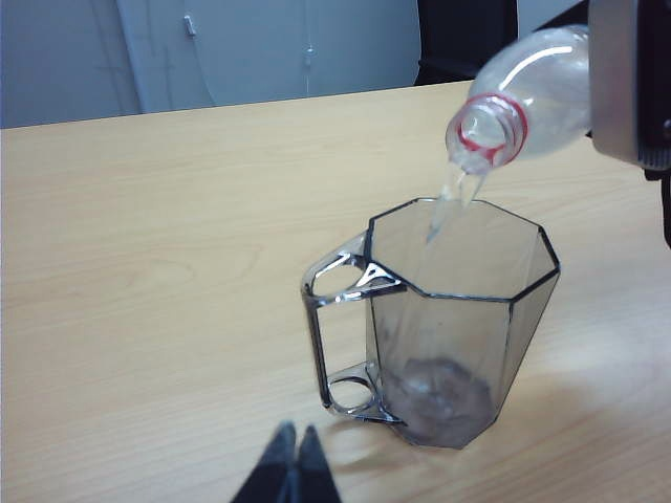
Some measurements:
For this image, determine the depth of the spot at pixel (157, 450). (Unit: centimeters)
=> 23.6 cm
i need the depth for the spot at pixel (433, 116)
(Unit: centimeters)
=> 64.2 cm
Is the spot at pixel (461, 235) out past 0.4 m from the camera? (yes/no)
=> no
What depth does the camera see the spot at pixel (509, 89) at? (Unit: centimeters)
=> 20.6 cm
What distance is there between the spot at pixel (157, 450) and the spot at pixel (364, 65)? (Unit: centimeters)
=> 183.7 cm
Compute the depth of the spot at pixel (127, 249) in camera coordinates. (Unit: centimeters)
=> 38.0 cm
